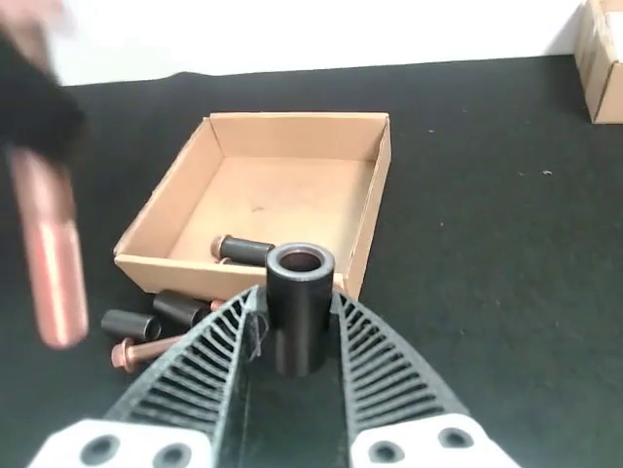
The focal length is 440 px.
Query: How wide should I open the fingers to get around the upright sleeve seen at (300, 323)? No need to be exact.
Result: about 2 centimetres
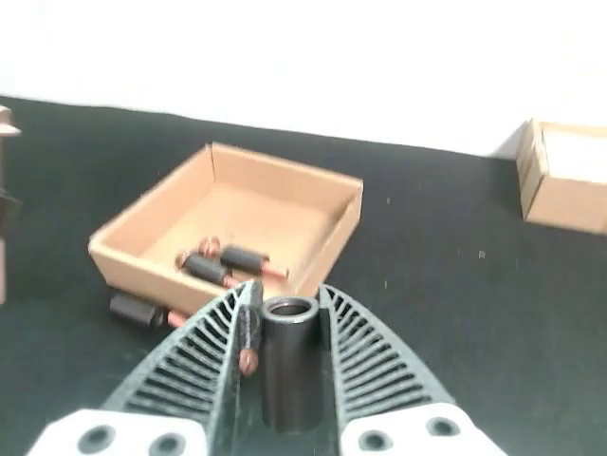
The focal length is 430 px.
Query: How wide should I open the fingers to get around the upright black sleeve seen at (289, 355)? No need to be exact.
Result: about 2 centimetres
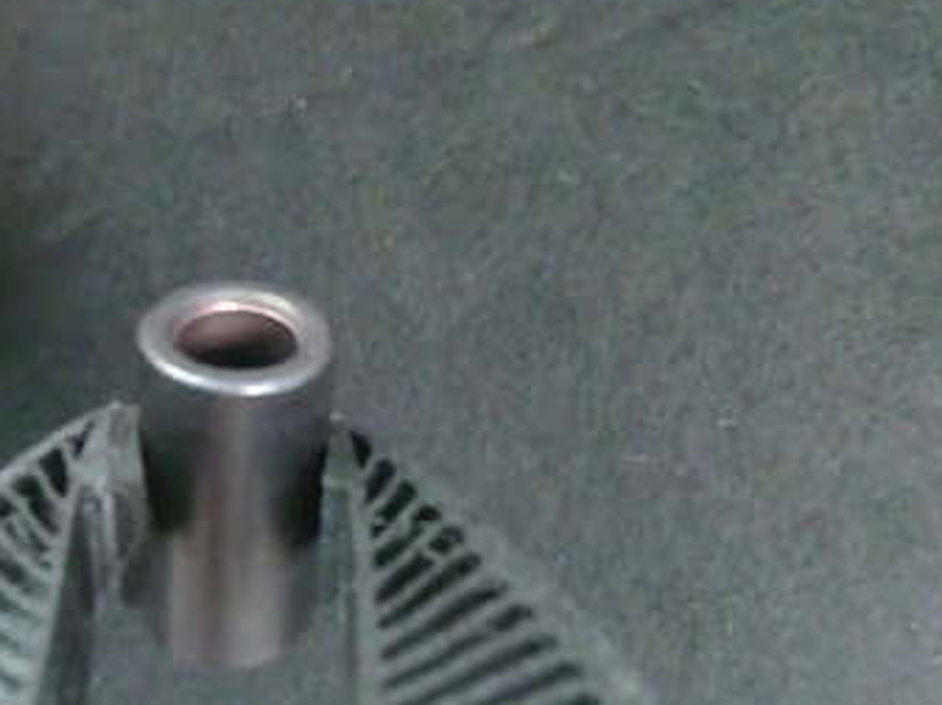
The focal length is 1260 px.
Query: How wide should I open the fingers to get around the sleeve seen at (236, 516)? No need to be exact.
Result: about 2 centimetres
